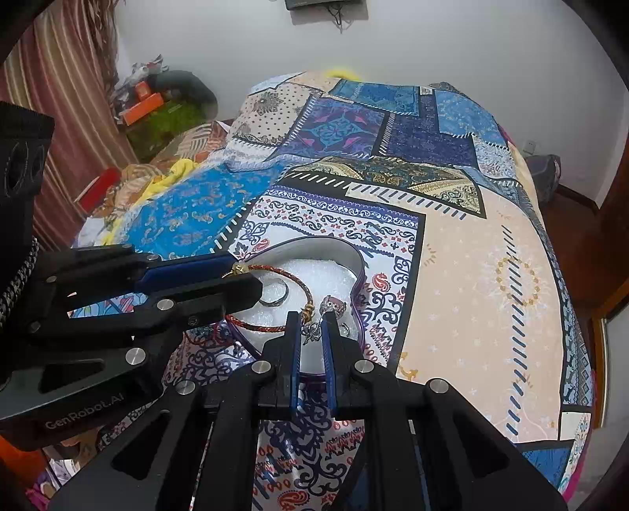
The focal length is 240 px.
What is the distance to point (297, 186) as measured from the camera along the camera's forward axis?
0.259 metres

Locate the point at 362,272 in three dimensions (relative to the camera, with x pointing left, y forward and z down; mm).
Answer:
(-37, 156, 9)

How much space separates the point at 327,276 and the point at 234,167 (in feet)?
1.171

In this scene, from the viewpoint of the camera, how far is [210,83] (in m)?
1.276

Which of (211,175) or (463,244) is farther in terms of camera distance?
(211,175)

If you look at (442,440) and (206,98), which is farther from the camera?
(206,98)

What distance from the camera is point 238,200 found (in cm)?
29.2

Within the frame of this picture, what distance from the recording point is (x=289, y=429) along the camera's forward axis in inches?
4.56

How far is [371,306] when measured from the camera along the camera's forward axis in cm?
17.1

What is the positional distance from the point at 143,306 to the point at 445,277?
0.667 ft

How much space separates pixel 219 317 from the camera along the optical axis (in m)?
0.095

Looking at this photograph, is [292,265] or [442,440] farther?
[292,265]

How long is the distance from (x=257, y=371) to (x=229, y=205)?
9.96 inches

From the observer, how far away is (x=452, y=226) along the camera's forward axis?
0.208 m

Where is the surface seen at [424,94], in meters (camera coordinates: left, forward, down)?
(-0.332, 0.507, -0.466)

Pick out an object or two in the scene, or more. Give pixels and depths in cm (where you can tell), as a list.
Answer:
- small silver ornament [312, 329]: 13.4 cm
- heart-shaped box [355, 259]: 16.5 cm
- bed [471, 256]: 18.5 cm
- silver ring [274, 293]
- striped curtain [47, 98]
- red braided bracelet [274, 271]

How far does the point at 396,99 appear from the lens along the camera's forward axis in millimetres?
549

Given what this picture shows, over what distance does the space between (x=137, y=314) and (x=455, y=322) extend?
192 millimetres
